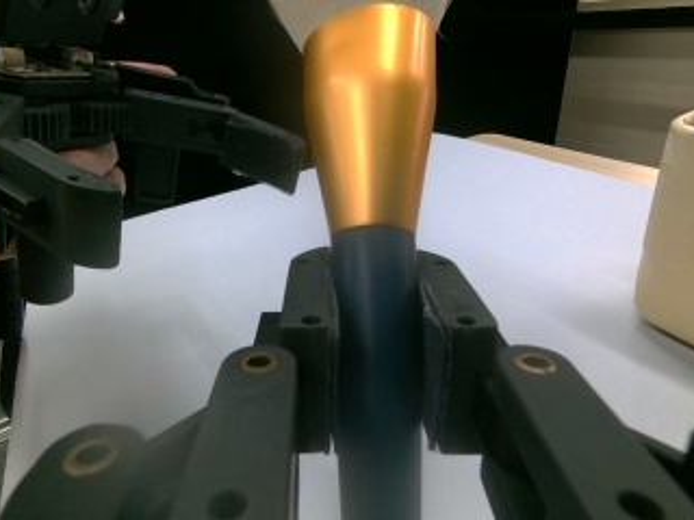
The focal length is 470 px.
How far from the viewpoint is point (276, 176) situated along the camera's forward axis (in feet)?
0.665

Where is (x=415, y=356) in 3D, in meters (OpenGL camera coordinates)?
(0.011, -0.016, -0.079)

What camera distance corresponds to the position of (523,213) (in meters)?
0.398

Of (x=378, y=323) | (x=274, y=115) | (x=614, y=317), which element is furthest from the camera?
(x=274, y=115)

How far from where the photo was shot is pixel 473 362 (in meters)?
0.072

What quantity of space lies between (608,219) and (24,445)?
1.349 feet

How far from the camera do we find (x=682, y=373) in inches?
9.05

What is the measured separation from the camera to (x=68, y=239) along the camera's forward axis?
0.113 metres

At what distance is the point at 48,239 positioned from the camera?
4.64 inches

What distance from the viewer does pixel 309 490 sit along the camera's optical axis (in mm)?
195

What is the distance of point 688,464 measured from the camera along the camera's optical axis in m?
0.055

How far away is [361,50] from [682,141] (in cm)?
19.6

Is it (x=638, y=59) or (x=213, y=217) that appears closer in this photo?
(x=213, y=217)

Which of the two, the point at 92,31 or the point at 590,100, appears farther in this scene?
the point at 590,100

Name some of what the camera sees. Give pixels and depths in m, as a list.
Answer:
- brush [371,196]: 0.083 m

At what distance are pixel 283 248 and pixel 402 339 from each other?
1.062 feet

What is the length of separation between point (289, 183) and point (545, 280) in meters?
0.193

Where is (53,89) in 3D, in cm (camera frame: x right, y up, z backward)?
(-10.7, 6.2, -16.6)
